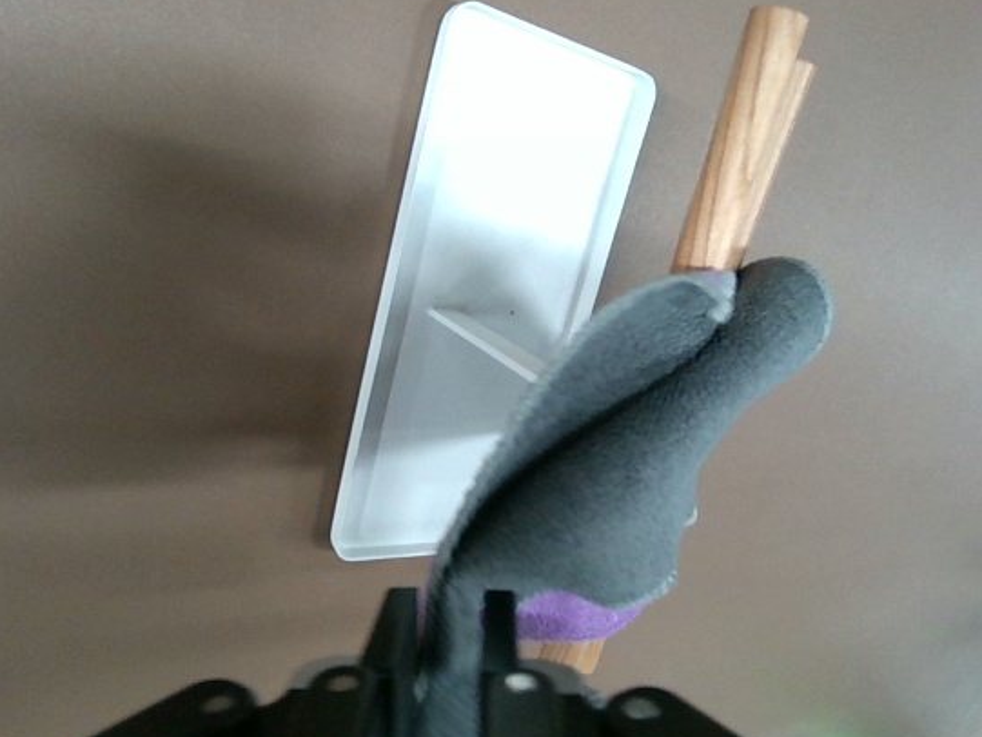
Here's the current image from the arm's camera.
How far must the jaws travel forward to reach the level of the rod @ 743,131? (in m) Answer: Looks like 0.035m.
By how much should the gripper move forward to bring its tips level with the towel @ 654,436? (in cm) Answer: 0.7cm.
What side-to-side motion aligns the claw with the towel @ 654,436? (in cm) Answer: About 4.8cm right.
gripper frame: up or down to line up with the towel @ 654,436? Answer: Move the gripper up.
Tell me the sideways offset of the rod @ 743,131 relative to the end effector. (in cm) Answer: 7.6cm right, roughly.
